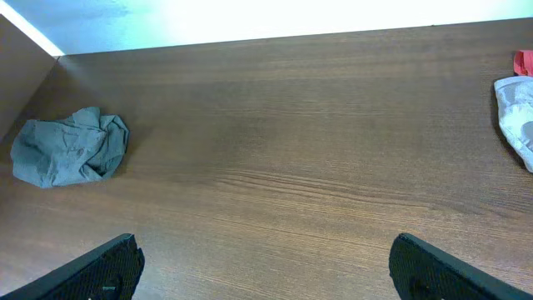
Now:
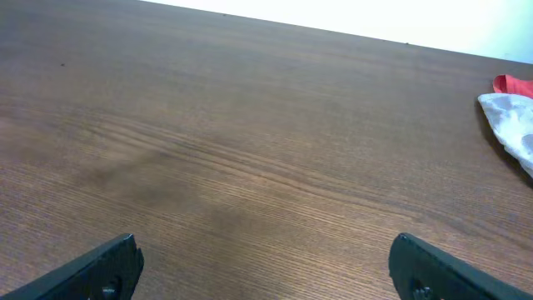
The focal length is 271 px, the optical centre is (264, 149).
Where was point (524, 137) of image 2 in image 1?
[524, 125]
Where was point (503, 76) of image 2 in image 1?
[521, 53]
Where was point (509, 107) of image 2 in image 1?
[513, 100]
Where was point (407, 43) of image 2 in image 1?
[433, 25]
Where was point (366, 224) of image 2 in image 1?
[398, 217]
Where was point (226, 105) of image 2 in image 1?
[295, 142]
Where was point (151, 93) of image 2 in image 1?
[244, 143]
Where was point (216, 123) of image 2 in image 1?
[293, 159]
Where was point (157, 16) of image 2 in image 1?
[217, 59]
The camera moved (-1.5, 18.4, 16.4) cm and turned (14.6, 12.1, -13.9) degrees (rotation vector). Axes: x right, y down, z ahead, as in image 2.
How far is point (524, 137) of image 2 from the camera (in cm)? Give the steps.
In image 1: (524, 125)
Lens distortion: small
With the camera's turn undone = (524, 125) rotated by (-14.6, -12.1, 13.9) degrees = (429, 242)
Shift in y = 242 - 137 = 105 px
Pixels from centre = 242 - 149 = 93 px
Depth = (focal length * move down - pixels from centre * move ahead) / shift = (271 * 18.4 - 93 * 16.4) / 105 = (4986.4 - 1525.2) / 105 = 3461.2 / 105 = 33.0 cm
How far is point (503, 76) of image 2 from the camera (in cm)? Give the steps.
In image 1: (521, 53)
Lens distortion: small
With the camera's turn undone = (521, 53) rotated by (-14.6, -12.1, 13.9) degrees = (430, 180)
Shift in y = 180 - 76 = 104 px
Pixels from centre = 180 - 149 = 31 px
Depth = (focal length * move down - pixels from centre * move ahead) / shift = (271 * 18.4 - 31 * 16.4) / 104 = (4986.4 - 508.4) / 104 = 4478 / 104 = 43.1 cm
